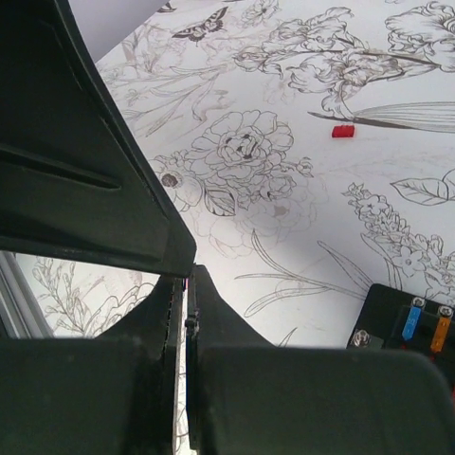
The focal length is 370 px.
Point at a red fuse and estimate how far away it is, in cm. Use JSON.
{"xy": [344, 130], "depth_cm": 34.4}
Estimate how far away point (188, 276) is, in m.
0.124
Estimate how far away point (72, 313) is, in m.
0.356
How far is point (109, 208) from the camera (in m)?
0.110
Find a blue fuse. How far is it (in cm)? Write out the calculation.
Position in the image: (414, 313)
Opposite edges: (405, 339), (417, 306)
Apparent size = √((417 − 405)² + (339 − 306)²) = 35 px
True size ≈ 2.1 cm
Depth = focal length × true size / apparent size = 370 × 2.1 / 35 = 22.2 cm
